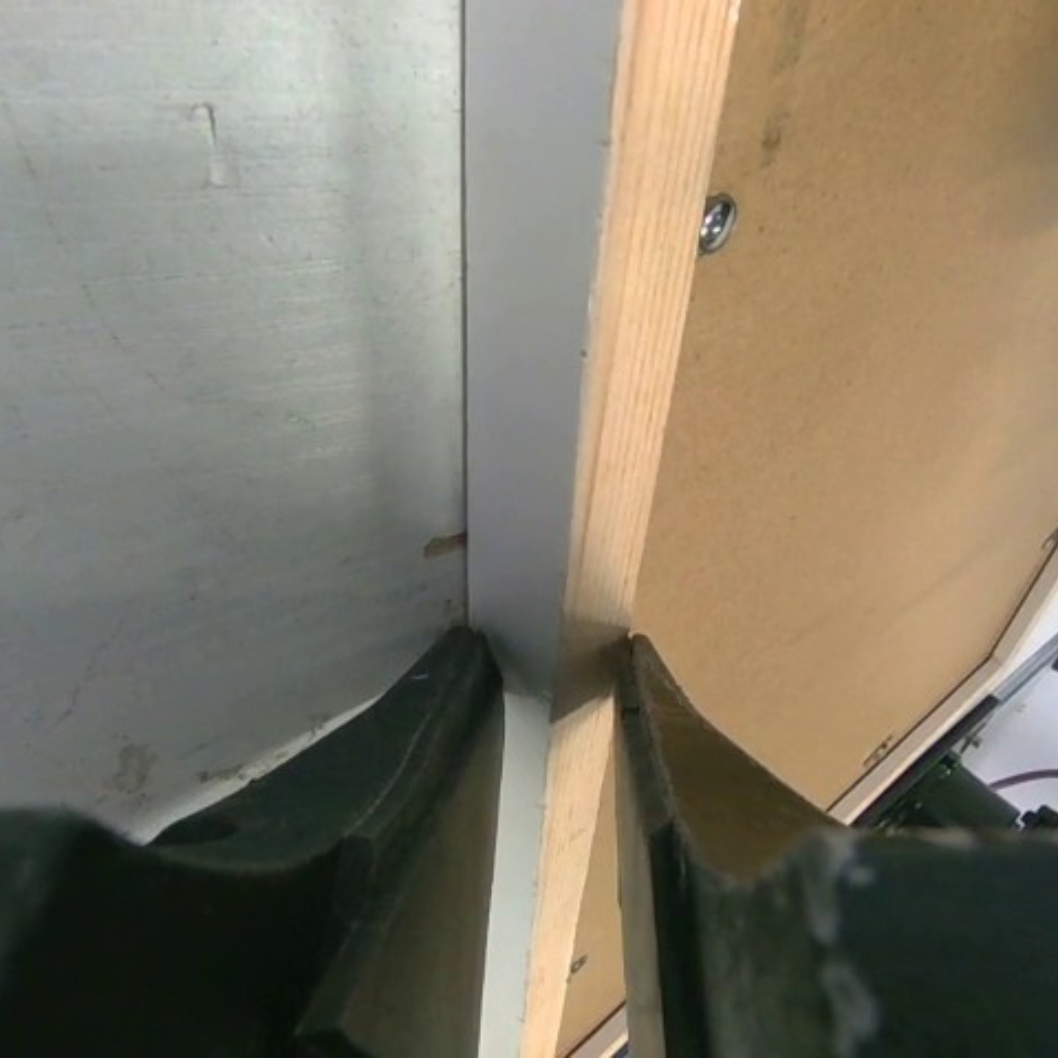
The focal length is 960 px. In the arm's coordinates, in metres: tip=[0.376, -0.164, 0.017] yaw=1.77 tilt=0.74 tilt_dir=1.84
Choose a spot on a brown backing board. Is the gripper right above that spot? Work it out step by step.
Brown backing board: pixel (981, 166)
Going straight down, the gripper lands at: (517, 618)
Error right in the picture ≈ 0.105 m
Error up in the picture ≈ 0.042 m
Picture right, in the arm's axes = (cos(yaw), sin(yaw)) = (cos(1.77), sin(1.77)) = (-0.198, 0.980)
Picture up, in the arm's axes = (-sin(yaw), cos(yaw)) = (-0.980, -0.198)
Move = error right × picture right + error up × picture up = 0.105 × (-0.198, 0.980) + 0.042 × (-0.980, -0.198) = (-0.062, 0.095) m
Goal = tip + move = (0.376, -0.164) + (-0.062, 0.095) = (0.314, -0.069) m
Length of the move = √((-0.062)² + 0.095²) = 0.113 m
Lined up (within 0.02 m)? 0.113 ≥ 0.02, so no
